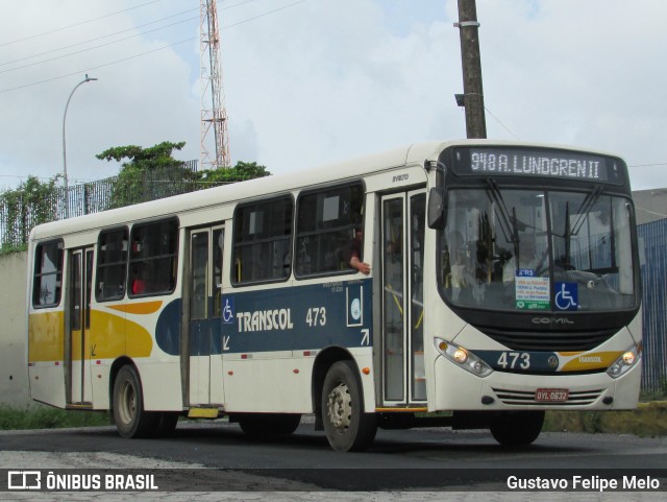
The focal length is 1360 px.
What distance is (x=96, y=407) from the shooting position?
19.9 metres

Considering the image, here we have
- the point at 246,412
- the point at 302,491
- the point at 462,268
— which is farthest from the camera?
the point at 246,412

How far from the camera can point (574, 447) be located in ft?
50.5

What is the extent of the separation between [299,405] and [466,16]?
7302 mm

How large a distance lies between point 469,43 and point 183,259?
532cm

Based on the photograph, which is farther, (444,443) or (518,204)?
(444,443)

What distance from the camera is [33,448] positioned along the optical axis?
16547 mm

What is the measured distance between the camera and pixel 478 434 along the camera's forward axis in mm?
18828

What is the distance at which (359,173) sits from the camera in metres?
14.6

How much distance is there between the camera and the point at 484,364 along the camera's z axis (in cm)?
1323

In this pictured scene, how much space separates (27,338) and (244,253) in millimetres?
6780

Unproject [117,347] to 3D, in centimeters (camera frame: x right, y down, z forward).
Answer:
(-310, 137, 1947)

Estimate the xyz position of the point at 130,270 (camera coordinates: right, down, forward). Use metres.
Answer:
(-2.88, 0.28, 19.27)

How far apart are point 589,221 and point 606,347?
1.31 m

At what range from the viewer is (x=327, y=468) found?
12.5m

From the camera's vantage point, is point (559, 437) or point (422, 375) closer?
point (422, 375)

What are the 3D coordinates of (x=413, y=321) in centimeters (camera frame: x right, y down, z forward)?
(81, 72, 1372)

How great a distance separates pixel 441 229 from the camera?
43.6 feet

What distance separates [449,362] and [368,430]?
158 cm

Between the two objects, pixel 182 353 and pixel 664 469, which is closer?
pixel 664 469

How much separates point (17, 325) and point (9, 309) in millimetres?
437

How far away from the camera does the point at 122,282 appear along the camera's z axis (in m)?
19.4

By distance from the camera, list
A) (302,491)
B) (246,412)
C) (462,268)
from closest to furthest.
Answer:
1. (302,491)
2. (462,268)
3. (246,412)
